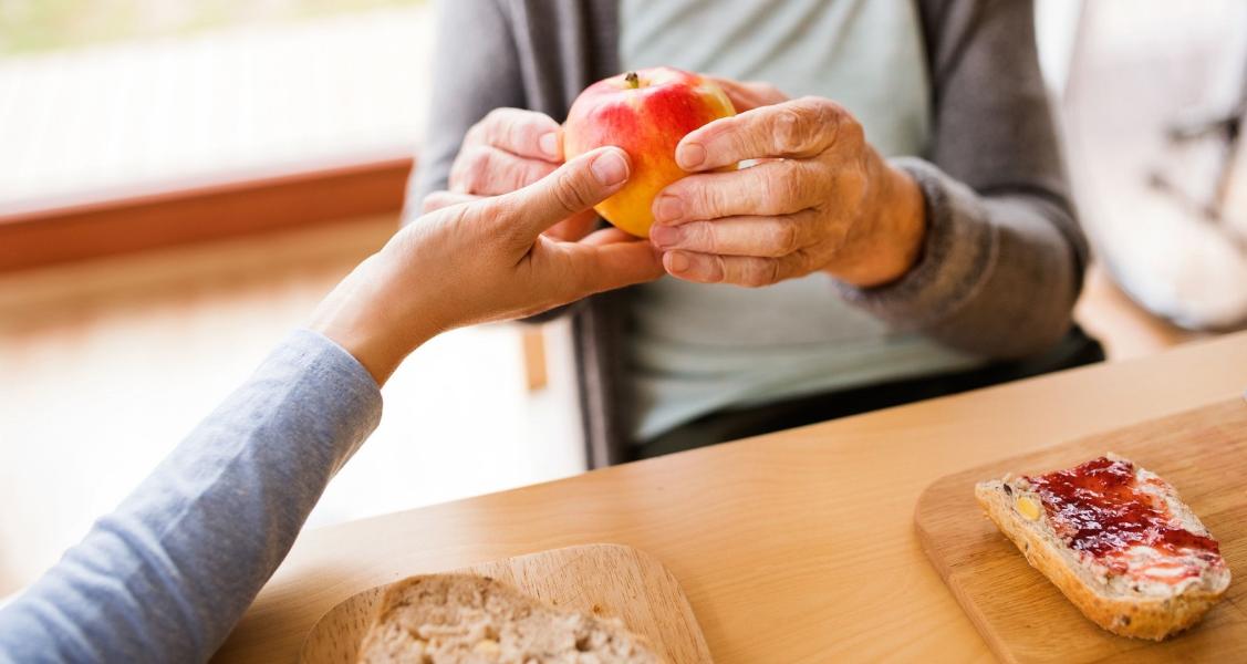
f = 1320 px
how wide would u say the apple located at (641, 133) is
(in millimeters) 74
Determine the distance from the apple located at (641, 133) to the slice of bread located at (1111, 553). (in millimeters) 268
